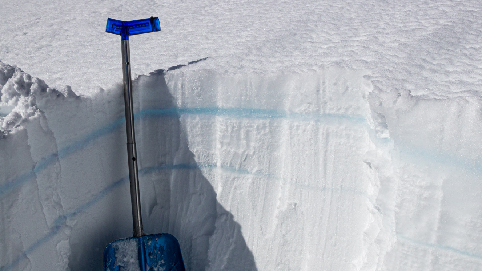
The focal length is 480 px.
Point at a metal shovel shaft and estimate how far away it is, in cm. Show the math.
Location: (131, 141)
Endpoints: (124, 39), (139, 236)
Apparent size = sqrt((139 - 124)^2 + (236 - 39)^2) = 198 px
True size ≈ 52.7 cm
Distance from the camera = focal length * true size / apparent size = 480 * 52.7 / 198 = 127.8 cm
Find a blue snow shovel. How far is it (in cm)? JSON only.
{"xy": [142, 254], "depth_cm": 126.9}
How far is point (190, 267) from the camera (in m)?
1.34
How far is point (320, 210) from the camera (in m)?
1.21
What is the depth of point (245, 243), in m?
1.28
